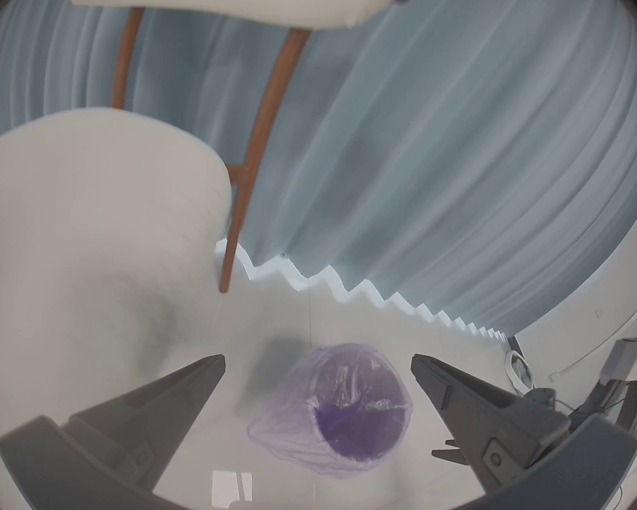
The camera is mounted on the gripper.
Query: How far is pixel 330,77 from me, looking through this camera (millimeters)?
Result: ~345mm
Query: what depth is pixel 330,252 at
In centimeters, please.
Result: ~68.6cm
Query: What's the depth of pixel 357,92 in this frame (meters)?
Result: ~0.369m
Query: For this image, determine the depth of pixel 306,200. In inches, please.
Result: ~21.3in
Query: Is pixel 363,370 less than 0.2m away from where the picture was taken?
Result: no
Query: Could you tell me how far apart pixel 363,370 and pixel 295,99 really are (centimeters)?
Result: ~61.7cm
